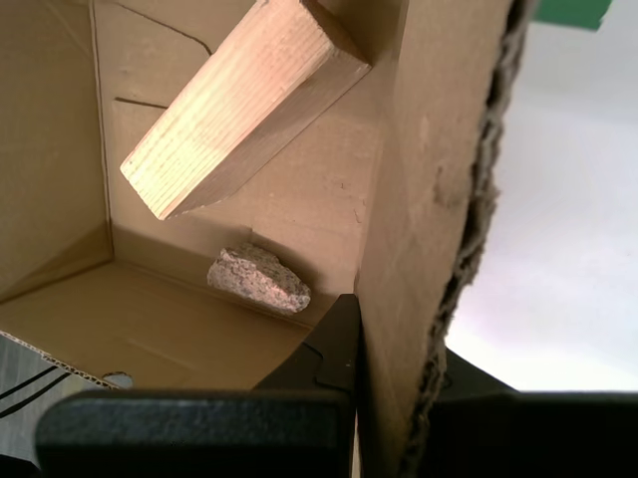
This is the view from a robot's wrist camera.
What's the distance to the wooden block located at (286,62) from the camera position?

15.4 centimeters

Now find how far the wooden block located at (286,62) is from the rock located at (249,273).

12.6 centimeters

